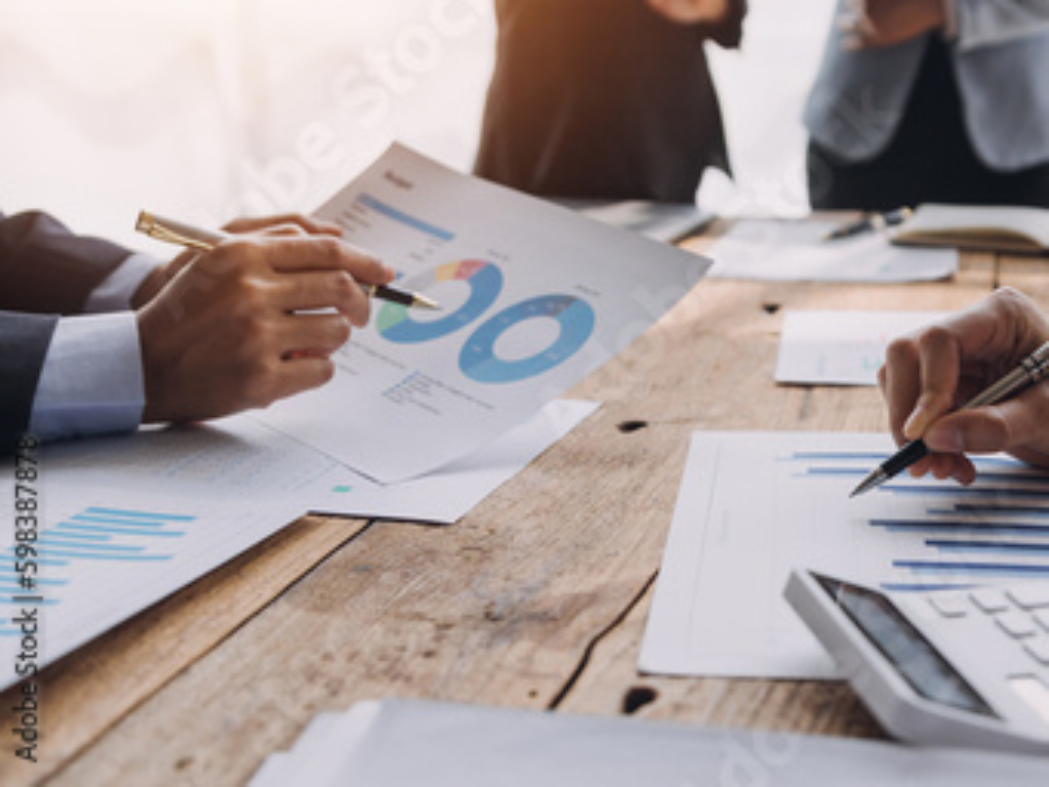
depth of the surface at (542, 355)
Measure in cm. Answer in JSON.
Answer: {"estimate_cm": 83.1}
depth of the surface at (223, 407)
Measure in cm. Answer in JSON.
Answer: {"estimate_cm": 79.9}
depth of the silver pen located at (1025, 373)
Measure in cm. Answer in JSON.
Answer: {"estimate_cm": 74.4}
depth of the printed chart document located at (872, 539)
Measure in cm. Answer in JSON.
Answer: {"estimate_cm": 68.6}
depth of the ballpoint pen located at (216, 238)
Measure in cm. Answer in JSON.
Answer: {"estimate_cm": 86.2}
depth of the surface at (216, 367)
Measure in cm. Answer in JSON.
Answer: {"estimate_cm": 79.5}
